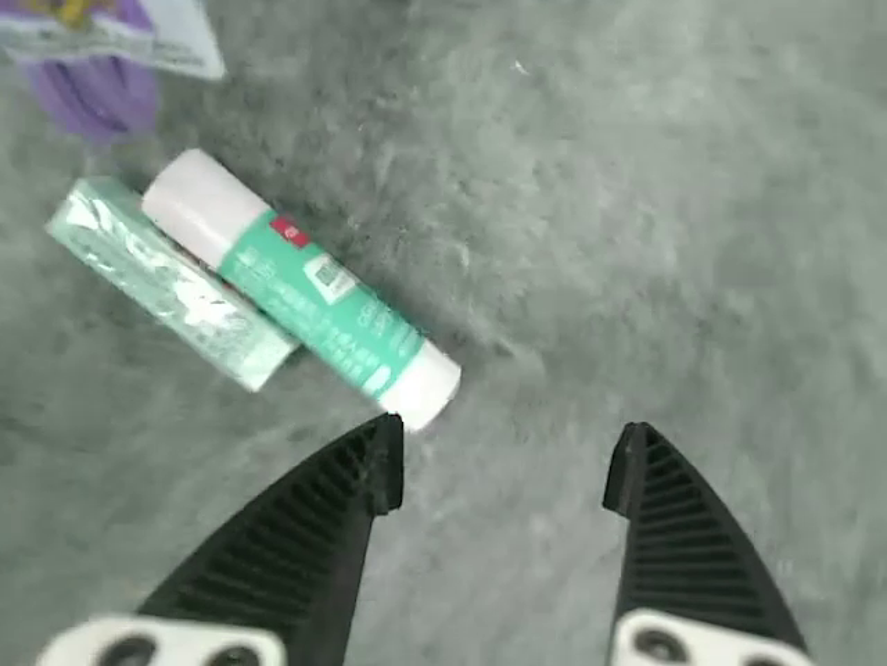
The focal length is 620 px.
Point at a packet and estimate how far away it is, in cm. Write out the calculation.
Pixel: (173, 297)
Endpoints: (67, 194), (280, 366)
Apparent size = √((280 - 67)² + (366 - 194)²) = 274 px
Actual size ≈ 5.9 cm
Distance = focal length · actual size / apparent size = 620 · 5.9 / 274 = 13.4 cm
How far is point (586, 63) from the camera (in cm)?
14.9
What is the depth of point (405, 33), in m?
0.147
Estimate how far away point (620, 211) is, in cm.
15.7
